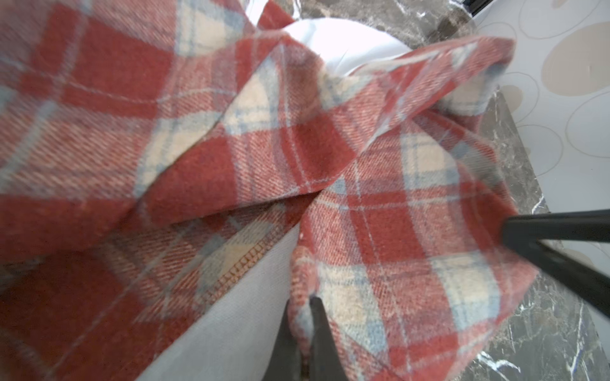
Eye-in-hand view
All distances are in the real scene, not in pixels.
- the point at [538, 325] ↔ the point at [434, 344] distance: 30.5 centimeters
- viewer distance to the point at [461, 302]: 13.1 centimeters
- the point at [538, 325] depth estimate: 28.4 centimeters
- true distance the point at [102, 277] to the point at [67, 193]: 4.3 centimeters
